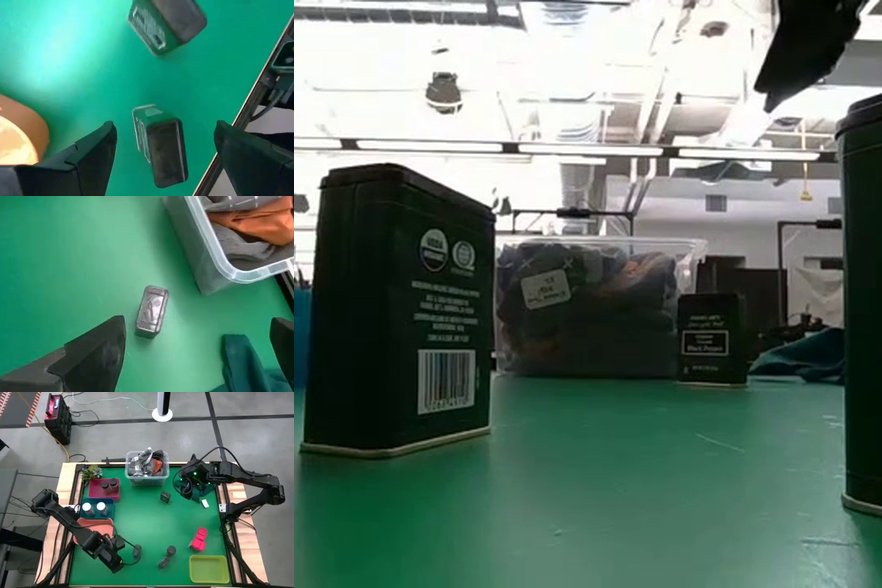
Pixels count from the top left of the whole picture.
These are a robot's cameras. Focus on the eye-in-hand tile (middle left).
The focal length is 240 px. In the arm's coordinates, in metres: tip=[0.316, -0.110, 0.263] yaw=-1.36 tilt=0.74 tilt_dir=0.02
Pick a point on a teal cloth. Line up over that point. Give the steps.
Teal cloth: at (249, 380)
Where the gripper would land: (153, 362)
Error right in the image ≈ 0.138 m
Error up in the image ≈ -0.025 m
Image right, in the arm's axes = (cos(yaw), sin(yaw)) = (cos(-1.36), sin(-1.36)) = (0.209, -0.978)
Image up, in the arm's axes = (-sin(yaw), cos(yaw)) = (0.978, 0.209)
Move = error right * image right + error up * image up = 0.138 * (0.209, -0.978) + (-0.025) * (0.978, 0.209) = (0.004, -0.140) m
Goal = tip + move = (0.316, -0.110) + (0.004, -0.140) = (0.320, -0.250) m
Distance to move = sqrt(0.004^2 + (-0.140)^2) = 0.140 m
Lined up to begin with (within 0.02 m)? 0.140 >= 0.02, so no
